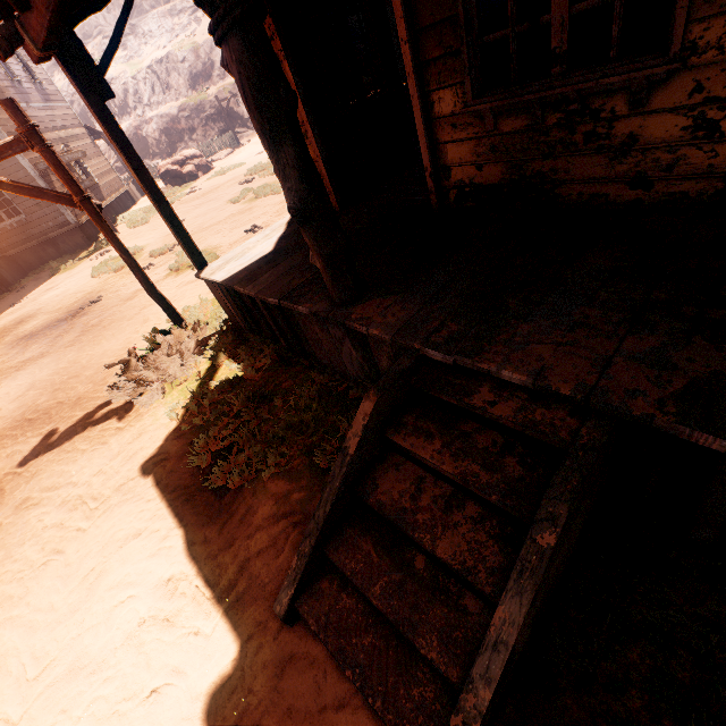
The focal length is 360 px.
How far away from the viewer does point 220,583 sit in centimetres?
268

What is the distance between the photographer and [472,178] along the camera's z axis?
3.52m

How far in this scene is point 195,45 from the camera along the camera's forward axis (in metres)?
29.5

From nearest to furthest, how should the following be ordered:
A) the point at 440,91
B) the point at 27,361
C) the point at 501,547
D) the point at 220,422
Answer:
the point at 501,547 → the point at 440,91 → the point at 220,422 → the point at 27,361

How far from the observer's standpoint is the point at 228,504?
322cm

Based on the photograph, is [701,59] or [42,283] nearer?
[701,59]

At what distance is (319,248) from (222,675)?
9.48ft

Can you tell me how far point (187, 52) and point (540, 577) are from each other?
4139 cm

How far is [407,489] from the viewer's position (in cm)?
224

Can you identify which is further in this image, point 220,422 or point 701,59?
point 220,422

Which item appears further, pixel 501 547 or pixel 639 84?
pixel 639 84

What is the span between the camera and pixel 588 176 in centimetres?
286

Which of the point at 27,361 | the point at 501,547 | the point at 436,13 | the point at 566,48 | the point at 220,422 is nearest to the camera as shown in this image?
the point at 501,547

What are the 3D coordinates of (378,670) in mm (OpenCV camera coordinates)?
(80, 1608, 1896)

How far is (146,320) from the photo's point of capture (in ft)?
23.6

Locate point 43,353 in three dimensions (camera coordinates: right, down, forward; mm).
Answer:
(-6728, -203, 7648)

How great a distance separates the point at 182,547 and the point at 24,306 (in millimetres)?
12251

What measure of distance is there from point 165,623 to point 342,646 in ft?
4.78

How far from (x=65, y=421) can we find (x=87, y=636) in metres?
3.59

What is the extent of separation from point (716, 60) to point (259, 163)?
58.5 feet

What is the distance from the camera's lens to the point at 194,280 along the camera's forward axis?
318 inches

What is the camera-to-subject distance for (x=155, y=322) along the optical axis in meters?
6.89

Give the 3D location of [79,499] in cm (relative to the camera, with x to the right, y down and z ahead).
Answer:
(-302, 146, 388)
